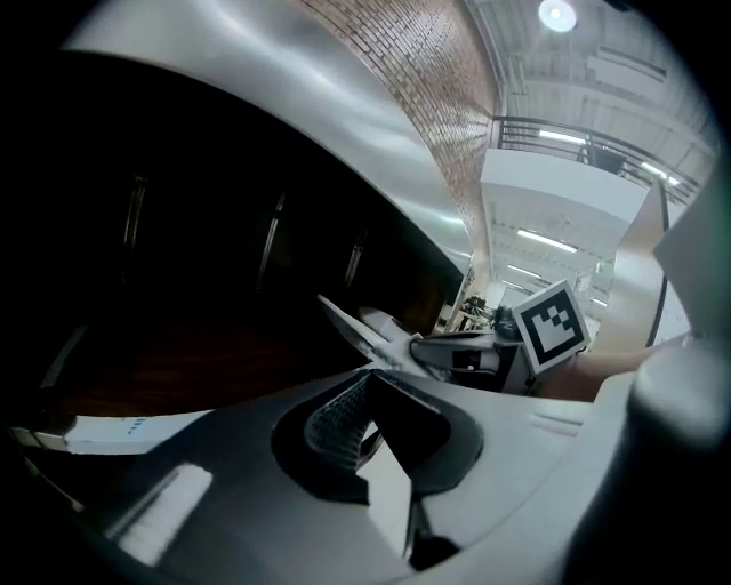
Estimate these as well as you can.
In terms of distance to the camera, which is greater: point [407, 343] or point [480, 250]? Tell me briefly. Answer: Out of point [407, 343] and point [480, 250], the one further from the camera is point [480, 250].
Give the 3D distance separating point [411, 182] and point [443, 194]. Tell me briefly. Answer: The actual distance between point [411, 182] and point [443, 194] is close to 84mm.
In this picture, how far from the camera is point [378, 318]? Tell me briefly. Answer: In this image, the depth of point [378, 318] is roughly 476mm.
Camera distance of point [443, 194]? Tell me briefly. Answer: Looking through the camera, point [443, 194] is about 207mm away.
Is the distance from the camera to point [370, 163] greater than the distance to point [411, 182]? Write 1 for yes and 0 for no. Answer: 0
What depth would a depth sensor at the camera report for point [475, 361]? Tell me briefly. Answer: In this image, the depth of point [475, 361] is roughly 158mm.
